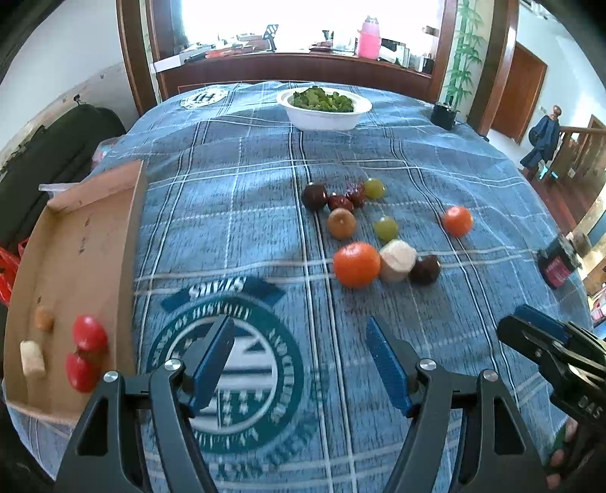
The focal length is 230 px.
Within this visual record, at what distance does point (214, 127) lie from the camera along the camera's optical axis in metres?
0.320

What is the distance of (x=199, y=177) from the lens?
264mm

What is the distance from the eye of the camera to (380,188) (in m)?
0.236

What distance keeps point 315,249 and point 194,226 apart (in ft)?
0.403

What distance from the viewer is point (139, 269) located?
186mm

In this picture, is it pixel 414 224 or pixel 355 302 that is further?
pixel 414 224

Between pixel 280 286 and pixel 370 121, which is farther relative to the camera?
pixel 370 121

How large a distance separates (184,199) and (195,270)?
0.103 m

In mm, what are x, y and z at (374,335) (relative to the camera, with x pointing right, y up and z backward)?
(35, -38, -104)

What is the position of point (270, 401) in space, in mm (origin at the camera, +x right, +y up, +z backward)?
(-20, -95, -132)

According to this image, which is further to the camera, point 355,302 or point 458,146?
point 458,146

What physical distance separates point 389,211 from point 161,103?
25.06 inches

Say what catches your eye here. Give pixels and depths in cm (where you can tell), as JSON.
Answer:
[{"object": "round orange tangerine", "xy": [357, 264], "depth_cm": 16.4}, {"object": "table", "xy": [235, 182], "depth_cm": 25.4}, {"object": "shallow cardboard tray", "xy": [76, 242]}, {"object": "dark round plum", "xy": [425, 269], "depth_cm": 17.3}, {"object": "brown round fruit", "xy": [341, 223], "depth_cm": 19.7}]

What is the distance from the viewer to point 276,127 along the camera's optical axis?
343mm

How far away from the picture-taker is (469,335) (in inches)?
6.02

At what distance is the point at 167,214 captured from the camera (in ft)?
0.746

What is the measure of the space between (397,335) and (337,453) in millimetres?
97

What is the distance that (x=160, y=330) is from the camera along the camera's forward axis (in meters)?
0.153
